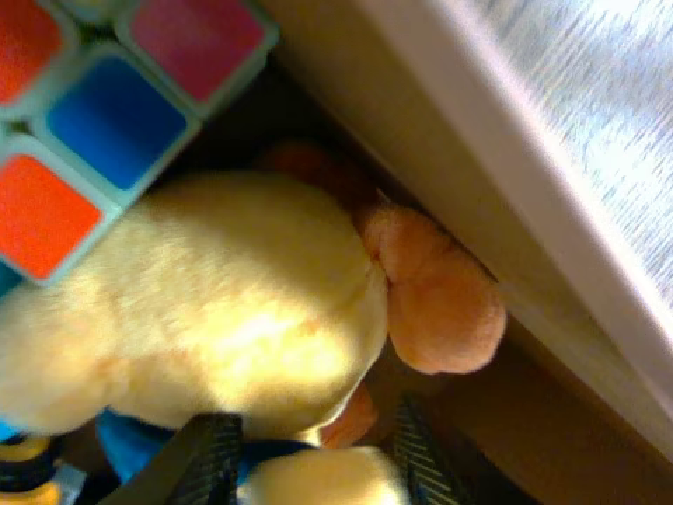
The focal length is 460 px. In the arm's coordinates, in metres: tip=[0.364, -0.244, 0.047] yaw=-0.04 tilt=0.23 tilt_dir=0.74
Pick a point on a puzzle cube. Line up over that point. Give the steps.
Puzzle cube: pixel (55, 98)
Spot straight below the gripper: (318, 414)
Error right in the image ≈ -0.039 m
Error up in the image ≈ 0.061 m
Image right, in the arm's axes = (cos(yaw), sin(yaw)) = (cos(-0.04), sin(-0.04)) = (0.999, -0.040)
Image up, in the arm's axes = (-sin(yaw), cos(yaw)) = (0.040, 0.999)
Move = error right × image right + error up × image up = -0.039 × (0.999, -0.040) + 0.061 × (0.040, 0.999) = (-0.037, 0.062) m
Goal = tip + move = (0.364, -0.244) + (-0.037, 0.062) = (0.327, -0.182) m
Distance to move = √((-0.037)² + 0.062²) = 0.072 m
Lined up to begin with (within 0.02 m)? 0.072 ≥ 0.02, so no
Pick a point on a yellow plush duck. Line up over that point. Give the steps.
Yellow plush duck: pixel (195, 309)
Spot straight below the gripper: (318, 414)
Error right in the image ≈ -0.022 m
Error up in the image ≈ 0.027 m
Image right, in the arm's axes = (cos(yaw), sin(yaw)) = (cos(-0.04), sin(-0.04)) = (0.999, -0.040)
Image up, in the arm's axes = (-sin(yaw), cos(yaw)) = (0.040, 0.999)
Move = error right × image right + error up × image up = -0.022 × (0.999, -0.040) + 0.027 × (0.040, 0.999) = (-0.021, 0.028) m
Goal = tip + move = (0.364, -0.244) + (-0.021, 0.028) = (0.343, -0.216) m
Distance to move = √((-0.021)² + 0.028²) = 0.035 m
Lined up to begin with (within 0.02 m)? 0.035 ≥ 0.02, so no
